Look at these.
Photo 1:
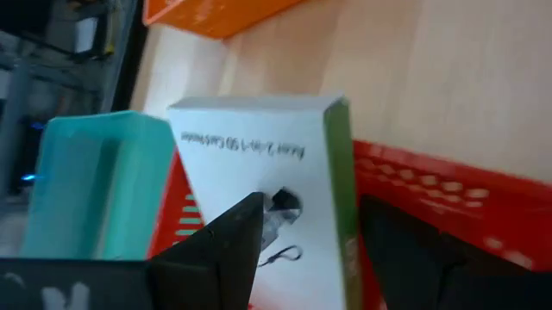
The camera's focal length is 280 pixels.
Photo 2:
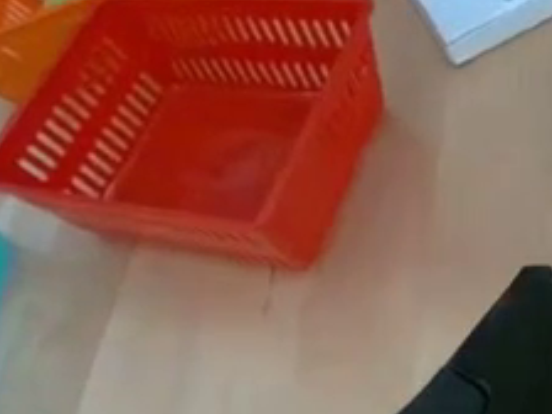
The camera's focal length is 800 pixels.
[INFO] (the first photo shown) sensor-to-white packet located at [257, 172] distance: 10.4 centimetres
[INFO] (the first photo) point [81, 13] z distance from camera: 277.2 centimetres
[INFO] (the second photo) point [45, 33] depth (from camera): 43.9 centimetres
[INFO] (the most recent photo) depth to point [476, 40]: 34.9 centimetres
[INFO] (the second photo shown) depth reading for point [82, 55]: 39.7 centimetres
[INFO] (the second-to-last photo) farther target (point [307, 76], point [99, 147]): Point [99, 147]
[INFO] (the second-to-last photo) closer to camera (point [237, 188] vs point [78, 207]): Point [237, 188]
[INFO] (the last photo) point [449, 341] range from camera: 28.8 centimetres
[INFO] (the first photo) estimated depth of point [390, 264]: 7.7 centimetres
